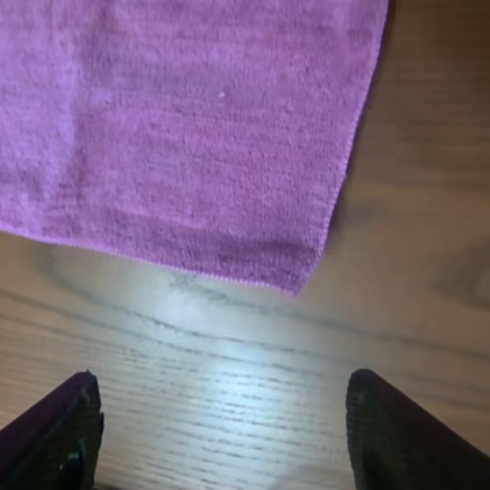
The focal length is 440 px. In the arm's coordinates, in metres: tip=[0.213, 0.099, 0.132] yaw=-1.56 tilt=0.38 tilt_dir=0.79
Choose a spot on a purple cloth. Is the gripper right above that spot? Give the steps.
Purple cloth: pixel (127, 127)
Where the gripper would land: (287, 279)
Gap right in the image ≈ -0.092 m
Gap up in the image ≈ 0.073 m
Image right, in the arm's axes = (cos(yaw), sin(yaw)) = (cos(-1.56), sin(-1.56)) = (0.011, -1.000)
Image up, in the arm's axes = (-sin(yaw), cos(yaw)) = (1.000, 0.011)
Move = gap right × image right + gap up × image up = -0.092 × (0.011, -1.000) + 0.073 × (1.000, 0.011) = (0.072, 0.093) m
Target = tip + move = (0.213, 0.099) + (0.072, 0.093) = (0.285, 0.192) m
Distance to move = √(0.072² + 0.093²) = 0.118 m
Lined up (within 0.02 m)? 0.118 ≥ 0.02, so no
